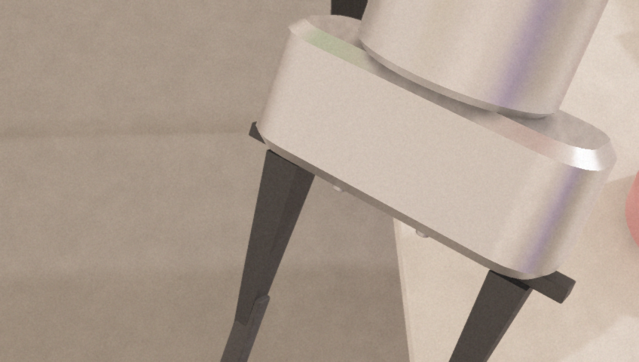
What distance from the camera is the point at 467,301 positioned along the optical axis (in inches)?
28.22

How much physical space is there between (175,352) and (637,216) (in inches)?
37.28

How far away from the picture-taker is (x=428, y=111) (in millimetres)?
290

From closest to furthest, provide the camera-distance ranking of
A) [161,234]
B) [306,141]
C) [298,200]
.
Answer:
[306,141]
[298,200]
[161,234]

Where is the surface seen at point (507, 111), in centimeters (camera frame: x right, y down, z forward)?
(5.9, -2.2, 28.3)

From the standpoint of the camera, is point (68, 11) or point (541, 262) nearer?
point (541, 262)

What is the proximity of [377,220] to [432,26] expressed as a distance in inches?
55.26

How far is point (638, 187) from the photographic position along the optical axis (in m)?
0.746

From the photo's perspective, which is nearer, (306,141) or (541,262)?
(541,262)

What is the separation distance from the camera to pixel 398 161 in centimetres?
29.8

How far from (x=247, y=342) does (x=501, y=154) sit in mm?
145

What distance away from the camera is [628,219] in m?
0.757

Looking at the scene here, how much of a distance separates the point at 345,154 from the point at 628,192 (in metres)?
0.532

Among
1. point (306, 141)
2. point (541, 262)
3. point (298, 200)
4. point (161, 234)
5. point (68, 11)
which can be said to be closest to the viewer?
point (541, 262)

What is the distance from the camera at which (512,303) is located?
0.307 m

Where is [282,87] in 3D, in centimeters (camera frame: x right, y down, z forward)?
(-1.3, -3.3, 31.6)

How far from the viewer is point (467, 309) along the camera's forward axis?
71.2cm

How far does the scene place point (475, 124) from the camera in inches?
11.15

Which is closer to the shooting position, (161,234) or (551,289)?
(551,289)

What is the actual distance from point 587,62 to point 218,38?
3.951ft

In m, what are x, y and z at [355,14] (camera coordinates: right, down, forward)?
(0.062, -0.287, 1.575)

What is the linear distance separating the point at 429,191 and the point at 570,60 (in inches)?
2.37

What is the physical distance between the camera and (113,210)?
5.524 ft
